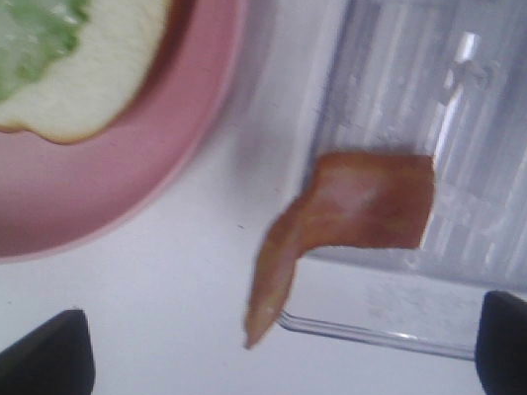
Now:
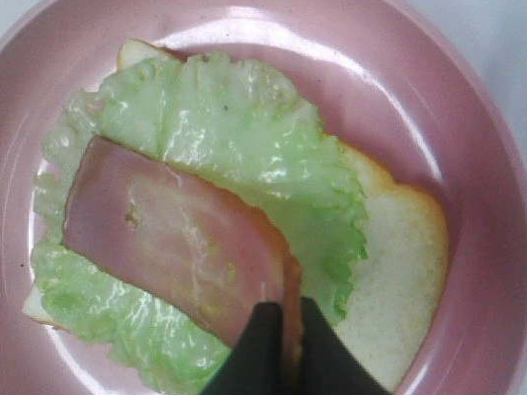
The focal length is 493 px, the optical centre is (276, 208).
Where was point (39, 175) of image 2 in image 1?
out of view
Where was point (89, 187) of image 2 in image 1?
out of view
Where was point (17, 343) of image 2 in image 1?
out of view
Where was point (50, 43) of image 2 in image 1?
out of view
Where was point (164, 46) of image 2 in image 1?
out of view
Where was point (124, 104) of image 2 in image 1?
out of view
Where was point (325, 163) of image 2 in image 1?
out of view
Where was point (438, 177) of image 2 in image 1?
out of view
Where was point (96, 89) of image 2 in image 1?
out of view
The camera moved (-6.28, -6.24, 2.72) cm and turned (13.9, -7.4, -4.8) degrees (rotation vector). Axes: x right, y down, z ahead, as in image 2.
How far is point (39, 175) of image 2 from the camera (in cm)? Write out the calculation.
Match in image 1: out of view, so can't triangulate
Estimated depth ≈ 18.7 cm
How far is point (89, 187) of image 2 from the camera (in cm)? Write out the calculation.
Match in image 1: out of view, so can't triangulate
Estimated depth ≈ 15.6 cm
